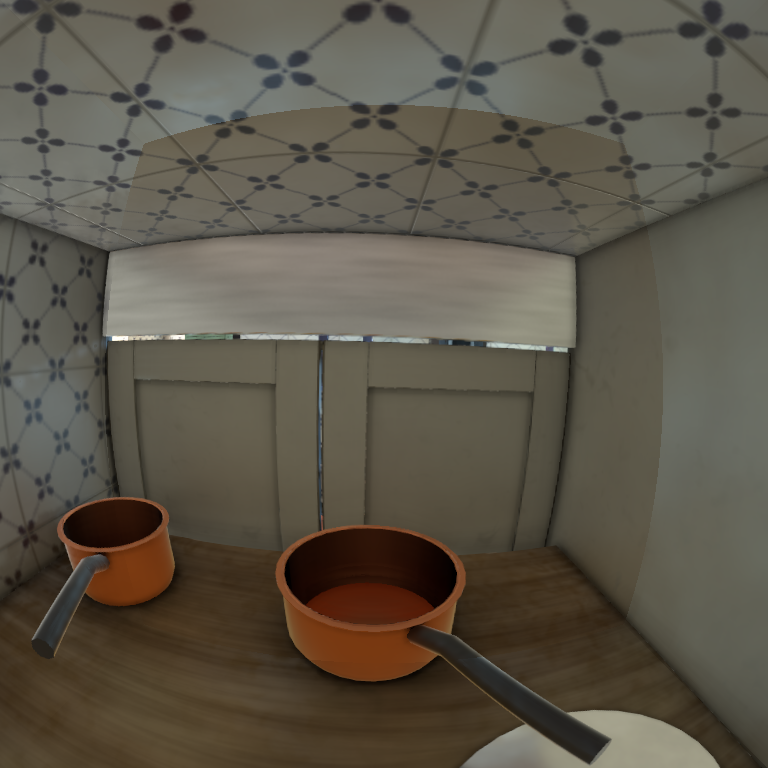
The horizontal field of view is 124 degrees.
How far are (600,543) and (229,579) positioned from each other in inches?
18.44

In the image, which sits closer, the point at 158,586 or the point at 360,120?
the point at 360,120

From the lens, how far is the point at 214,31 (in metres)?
0.097

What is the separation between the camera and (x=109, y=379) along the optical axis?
0.449m

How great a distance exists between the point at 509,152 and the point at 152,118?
10.23 inches

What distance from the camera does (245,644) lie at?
0.263m

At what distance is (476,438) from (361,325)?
0.729 ft

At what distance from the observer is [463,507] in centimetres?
49.3

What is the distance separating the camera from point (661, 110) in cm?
12.1

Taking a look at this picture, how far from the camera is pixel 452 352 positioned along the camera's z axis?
1.530 ft

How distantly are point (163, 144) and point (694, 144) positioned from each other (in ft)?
1.268

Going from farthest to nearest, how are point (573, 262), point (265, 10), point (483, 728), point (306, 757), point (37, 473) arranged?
point (573, 262)
point (37, 473)
point (483, 728)
point (306, 757)
point (265, 10)

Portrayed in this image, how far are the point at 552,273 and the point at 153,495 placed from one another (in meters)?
0.703

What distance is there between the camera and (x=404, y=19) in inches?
4.03

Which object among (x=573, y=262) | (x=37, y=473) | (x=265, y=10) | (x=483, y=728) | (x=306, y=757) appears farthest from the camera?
(x=573, y=262)

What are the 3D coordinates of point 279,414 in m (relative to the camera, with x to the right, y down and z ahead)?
(-0.141, 0.041, 0.465)

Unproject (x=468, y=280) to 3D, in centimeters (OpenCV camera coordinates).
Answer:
(11.2, -13.7, 44.9)

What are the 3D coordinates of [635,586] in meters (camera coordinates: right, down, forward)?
(0.278, 0.223, 0.278)

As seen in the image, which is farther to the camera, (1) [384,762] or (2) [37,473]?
(2) [37,473]

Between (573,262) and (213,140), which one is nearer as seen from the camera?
(213,140)

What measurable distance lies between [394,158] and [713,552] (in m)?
0.431

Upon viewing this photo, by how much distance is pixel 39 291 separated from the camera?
28.9cm

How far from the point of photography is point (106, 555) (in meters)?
0.256
